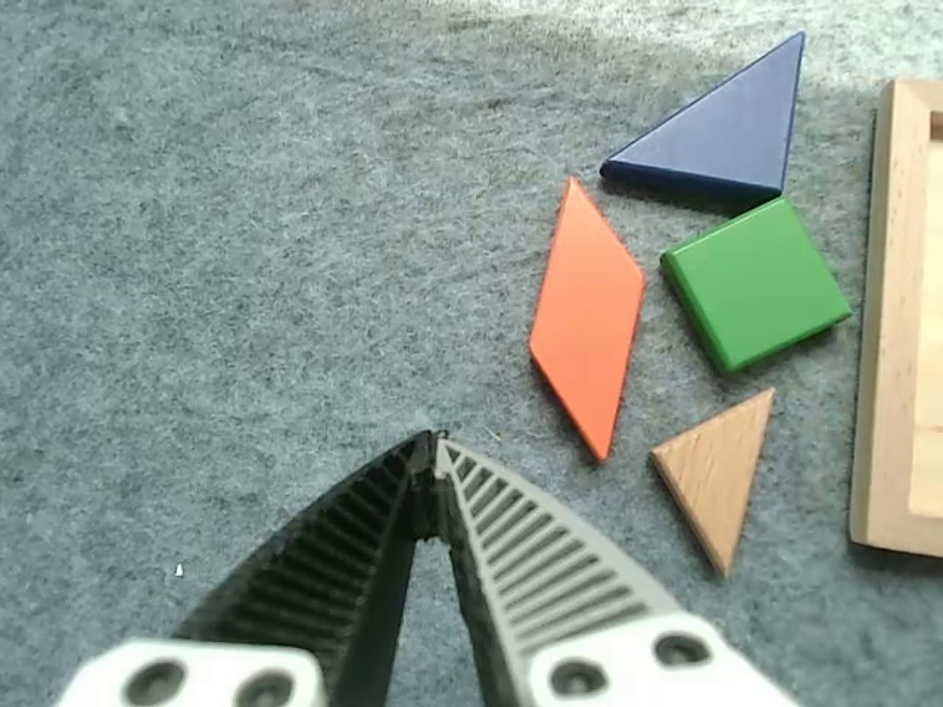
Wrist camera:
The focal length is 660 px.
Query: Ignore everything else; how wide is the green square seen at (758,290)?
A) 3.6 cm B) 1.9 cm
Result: A
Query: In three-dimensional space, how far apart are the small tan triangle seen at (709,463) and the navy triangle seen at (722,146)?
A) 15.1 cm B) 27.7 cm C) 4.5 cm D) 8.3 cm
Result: D
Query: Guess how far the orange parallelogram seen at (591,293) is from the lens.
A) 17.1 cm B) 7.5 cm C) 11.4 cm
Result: A
